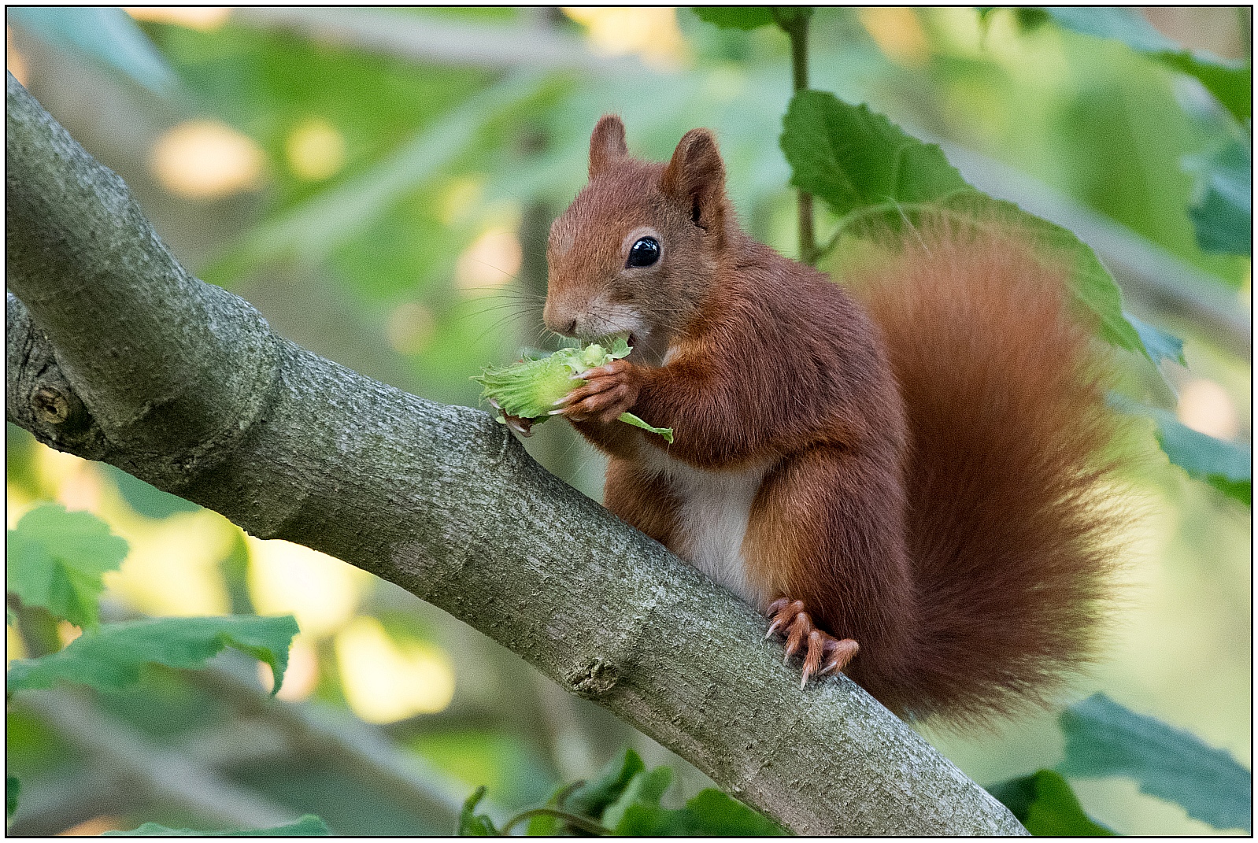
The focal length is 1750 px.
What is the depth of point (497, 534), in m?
0.356
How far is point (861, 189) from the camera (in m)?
0.467
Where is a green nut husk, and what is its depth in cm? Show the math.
Location: (550, 382)
Edges: (475, 380), (671, 428)
Size in pixels = √((671 − 475)² + (428 − 380)²) = 202 px
Actual size ≈ 4.3 cm
Distance from the camera = focal length × actual size / size in pixels = 1750 × 4.3 / 202 = 37.3 cm
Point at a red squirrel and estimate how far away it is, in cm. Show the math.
Location: (845, 432)
Edges: (569, 210), (1092, 628)
Size in pixels = √((1092 − 569)² + (628 − 210)²) = 670 px
Actual size ≈ 17.2 cm
Distance from the camera = focal length × actual size / size in pixels = 1750 × 17.2 / 670 = 44.9 cm
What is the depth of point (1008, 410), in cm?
46.3
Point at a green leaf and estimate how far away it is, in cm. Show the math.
Location: (925, 186)
Edges: (786, 119), (1151, 353)
Size in pixels = √((1151 − 786)² + (353 − 119)²) = 434 px
Actual size ≈ 11.3 cm
Distance from the camera = focal length × actual size / size in pixels = 1750 × 11.3 / 434 = 45.6 cm
